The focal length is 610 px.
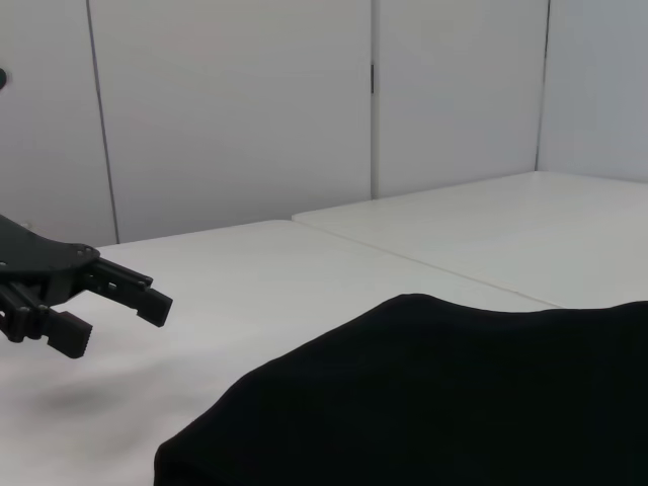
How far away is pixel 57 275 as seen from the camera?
1.295 ft

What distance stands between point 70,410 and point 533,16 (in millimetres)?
1030

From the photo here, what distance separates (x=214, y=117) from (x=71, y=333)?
21.96 inches

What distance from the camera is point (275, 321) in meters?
0.51

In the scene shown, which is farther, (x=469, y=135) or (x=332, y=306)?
(x=469, y=135)

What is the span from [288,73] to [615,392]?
0.67m

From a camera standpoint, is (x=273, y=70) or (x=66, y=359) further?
(x=273, y=70)

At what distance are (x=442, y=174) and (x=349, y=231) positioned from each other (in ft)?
1.13

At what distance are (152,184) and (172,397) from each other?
52.0cm

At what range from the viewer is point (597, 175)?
1.12 m

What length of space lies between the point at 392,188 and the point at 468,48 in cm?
27.2

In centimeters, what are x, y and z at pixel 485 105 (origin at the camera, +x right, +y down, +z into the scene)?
(27.8, -24.9, 110.3)

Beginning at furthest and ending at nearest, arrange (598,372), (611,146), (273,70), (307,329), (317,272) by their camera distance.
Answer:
(611,146), (273,70), (317,272), (307,329), (598,372)

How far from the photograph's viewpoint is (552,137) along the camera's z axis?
117.4cm

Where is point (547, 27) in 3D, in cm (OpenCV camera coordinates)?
(39.7, -39.7, 113.3)

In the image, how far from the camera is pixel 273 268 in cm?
66.0

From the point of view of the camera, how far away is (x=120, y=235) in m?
0.86

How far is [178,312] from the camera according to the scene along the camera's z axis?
0.54 metres

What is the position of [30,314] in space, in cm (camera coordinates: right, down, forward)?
(-17.1, 4.0, 35.4)

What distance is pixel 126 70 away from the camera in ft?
2.65

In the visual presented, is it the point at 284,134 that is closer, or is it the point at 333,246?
the point at 333,246

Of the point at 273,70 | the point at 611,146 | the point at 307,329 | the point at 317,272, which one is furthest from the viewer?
the point at 611,146

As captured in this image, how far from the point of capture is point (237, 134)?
0.89m
